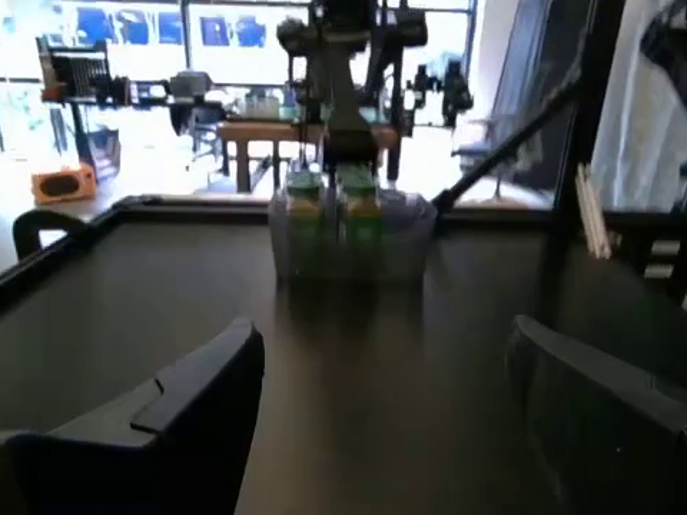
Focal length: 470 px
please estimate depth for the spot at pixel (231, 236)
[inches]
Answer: Approximately 31.9 inches.
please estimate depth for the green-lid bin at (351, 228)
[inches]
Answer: Approximately 23.2 inches.
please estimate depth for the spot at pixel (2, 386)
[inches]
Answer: Approximately 16.6 inches.
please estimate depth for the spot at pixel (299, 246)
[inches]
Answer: Approximately 23.9 inches.
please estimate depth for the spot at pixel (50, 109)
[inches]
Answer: Approximately 141.8 inches.
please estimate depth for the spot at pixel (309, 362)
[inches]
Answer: Approximately 18.4 inches.
